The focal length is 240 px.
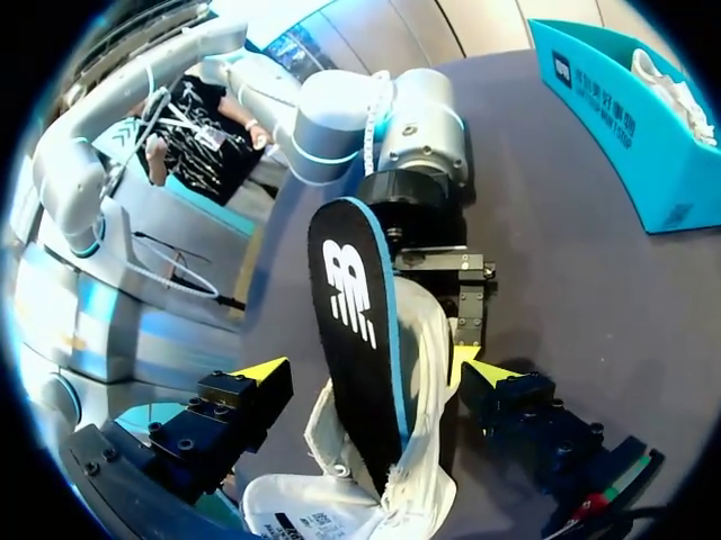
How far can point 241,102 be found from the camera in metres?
0.28

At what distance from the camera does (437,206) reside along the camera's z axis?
0.15 m

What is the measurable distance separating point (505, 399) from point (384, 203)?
0.13 meters

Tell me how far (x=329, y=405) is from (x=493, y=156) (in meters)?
0.33

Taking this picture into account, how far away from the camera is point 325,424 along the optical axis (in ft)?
0.45

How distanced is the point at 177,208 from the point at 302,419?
2.27 metres

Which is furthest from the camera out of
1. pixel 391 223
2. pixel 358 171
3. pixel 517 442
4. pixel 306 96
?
pixel 358 171

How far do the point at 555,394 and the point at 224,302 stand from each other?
1395mm

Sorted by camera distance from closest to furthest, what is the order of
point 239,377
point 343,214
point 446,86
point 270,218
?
point 239,377
point 343,214
point 446,86
point 270,218

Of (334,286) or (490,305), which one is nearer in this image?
(334,286)

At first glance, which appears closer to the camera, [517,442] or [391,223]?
[517,442]

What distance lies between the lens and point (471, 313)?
17.3 centimetres

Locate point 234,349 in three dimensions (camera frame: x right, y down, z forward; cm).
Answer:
(-46.1, 23.7, 64.6)

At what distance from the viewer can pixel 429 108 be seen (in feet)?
0.68

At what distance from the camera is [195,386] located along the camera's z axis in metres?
0.50

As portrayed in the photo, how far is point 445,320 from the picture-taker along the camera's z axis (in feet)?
0.56

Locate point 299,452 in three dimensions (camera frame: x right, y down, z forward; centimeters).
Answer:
(-10.7, 24.2, 24.7)

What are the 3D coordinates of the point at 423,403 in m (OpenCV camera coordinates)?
(0.027, 0.075, 0.124)

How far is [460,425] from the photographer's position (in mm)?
177

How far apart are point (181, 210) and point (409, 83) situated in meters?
2.29

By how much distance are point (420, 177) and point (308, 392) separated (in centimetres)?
28.0

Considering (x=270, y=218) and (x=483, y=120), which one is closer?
(x=483, y=120)

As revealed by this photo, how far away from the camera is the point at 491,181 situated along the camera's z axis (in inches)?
9.77
